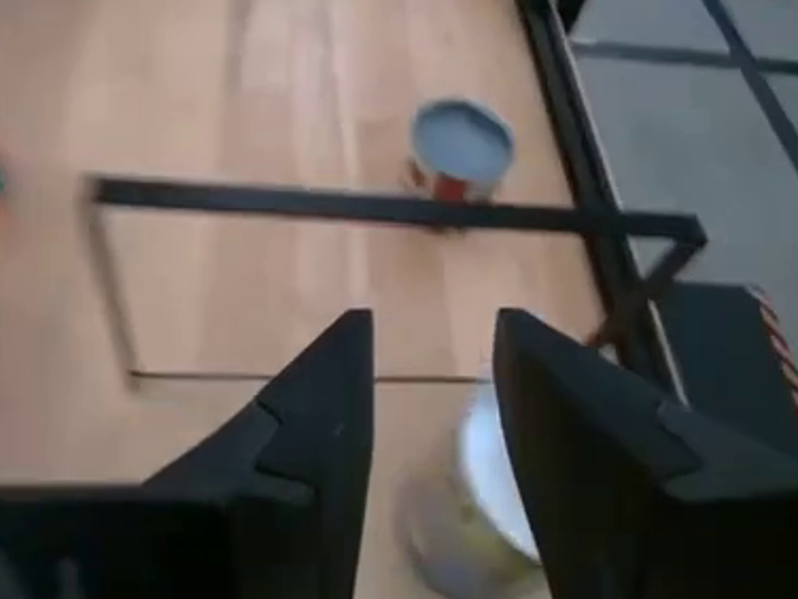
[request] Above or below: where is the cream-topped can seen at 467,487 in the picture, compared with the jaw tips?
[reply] Below.
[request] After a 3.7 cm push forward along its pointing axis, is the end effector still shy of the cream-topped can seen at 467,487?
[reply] Yes.
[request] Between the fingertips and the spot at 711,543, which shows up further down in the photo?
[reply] The spot at 711,543.
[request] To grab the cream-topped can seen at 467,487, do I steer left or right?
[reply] right
